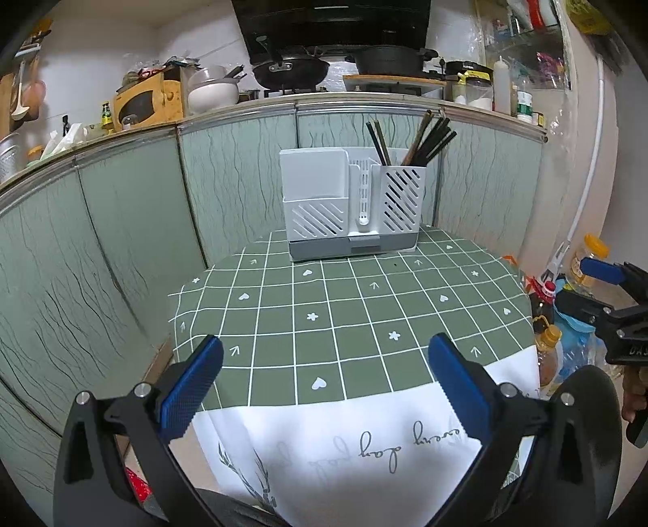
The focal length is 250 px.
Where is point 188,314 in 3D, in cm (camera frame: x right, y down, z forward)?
(-20.1, 6.8, 32.7)

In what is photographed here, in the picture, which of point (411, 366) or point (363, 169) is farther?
point (363, 169)

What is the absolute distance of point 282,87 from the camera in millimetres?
791

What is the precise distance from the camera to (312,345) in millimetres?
284

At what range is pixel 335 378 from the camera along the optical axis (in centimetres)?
24.5

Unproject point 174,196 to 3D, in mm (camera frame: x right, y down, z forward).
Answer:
(-542, -263, 756)

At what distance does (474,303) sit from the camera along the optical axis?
32.5 centimetres

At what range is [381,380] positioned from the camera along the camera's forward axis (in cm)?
24.0

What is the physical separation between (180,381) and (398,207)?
401 mm

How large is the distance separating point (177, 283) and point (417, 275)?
0.822 metres

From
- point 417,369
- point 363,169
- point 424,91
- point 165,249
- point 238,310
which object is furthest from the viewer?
point 424,91

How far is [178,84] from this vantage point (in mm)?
727

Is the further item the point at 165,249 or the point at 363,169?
the point at 165,249

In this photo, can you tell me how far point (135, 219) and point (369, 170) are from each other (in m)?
0.671

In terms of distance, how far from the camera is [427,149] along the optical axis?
34.6cm

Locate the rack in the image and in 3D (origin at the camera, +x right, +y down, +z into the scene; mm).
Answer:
(352, 211), at (47, -95, 403)

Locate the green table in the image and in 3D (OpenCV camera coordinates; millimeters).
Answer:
[324,308], at (0, 53, 334)

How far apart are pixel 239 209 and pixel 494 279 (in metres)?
0.810

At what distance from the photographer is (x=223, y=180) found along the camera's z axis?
2.594ft
